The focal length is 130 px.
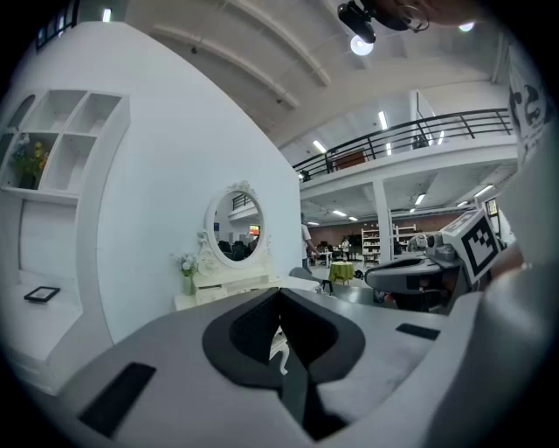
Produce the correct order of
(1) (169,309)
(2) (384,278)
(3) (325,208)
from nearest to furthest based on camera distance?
1. (2) (384,278)
2. (1) (169,309)
3. (3) (325,208)

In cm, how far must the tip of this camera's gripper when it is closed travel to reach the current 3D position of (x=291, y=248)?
139.4

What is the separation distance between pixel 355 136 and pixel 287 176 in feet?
14.36

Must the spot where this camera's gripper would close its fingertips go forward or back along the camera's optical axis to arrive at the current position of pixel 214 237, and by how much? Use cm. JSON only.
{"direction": "forward", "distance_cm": 75.9}

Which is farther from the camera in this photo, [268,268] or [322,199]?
[322,199]

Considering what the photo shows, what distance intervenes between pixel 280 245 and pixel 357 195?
10.596 feet

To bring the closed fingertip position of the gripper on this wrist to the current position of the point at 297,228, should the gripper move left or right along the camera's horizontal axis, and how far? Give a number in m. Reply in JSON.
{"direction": "right", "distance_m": 0.217}

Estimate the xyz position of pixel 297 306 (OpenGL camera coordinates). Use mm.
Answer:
(12, -56, -81)

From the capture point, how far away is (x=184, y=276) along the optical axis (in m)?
0.69

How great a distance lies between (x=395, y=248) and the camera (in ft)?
7.16

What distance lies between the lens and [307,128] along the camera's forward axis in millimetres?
3642

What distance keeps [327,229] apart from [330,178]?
3763 millimetres

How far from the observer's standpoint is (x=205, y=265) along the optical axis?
804mm

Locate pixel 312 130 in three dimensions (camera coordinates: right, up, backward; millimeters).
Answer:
(1087, 3091, -3752)

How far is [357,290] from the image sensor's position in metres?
2.59

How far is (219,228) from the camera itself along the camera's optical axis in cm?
94.9

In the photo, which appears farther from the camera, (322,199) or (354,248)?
(354,248)

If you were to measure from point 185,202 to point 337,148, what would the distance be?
3922 millimetres

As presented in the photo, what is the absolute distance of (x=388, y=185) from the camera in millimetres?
2530

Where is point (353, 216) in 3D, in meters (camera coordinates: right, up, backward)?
(3.465, 0.374, -5.701)

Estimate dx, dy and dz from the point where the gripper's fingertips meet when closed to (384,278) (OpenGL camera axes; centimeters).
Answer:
(12.5, -1.5, -2.4)

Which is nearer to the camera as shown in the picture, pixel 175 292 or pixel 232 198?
pixel 175 292

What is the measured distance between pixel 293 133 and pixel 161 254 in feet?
15.96

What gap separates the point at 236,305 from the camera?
75 millimetres

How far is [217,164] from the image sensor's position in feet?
3.15

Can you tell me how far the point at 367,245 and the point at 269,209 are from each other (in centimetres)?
582.6

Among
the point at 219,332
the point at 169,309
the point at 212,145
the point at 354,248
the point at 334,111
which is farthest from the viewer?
the point at 354,248
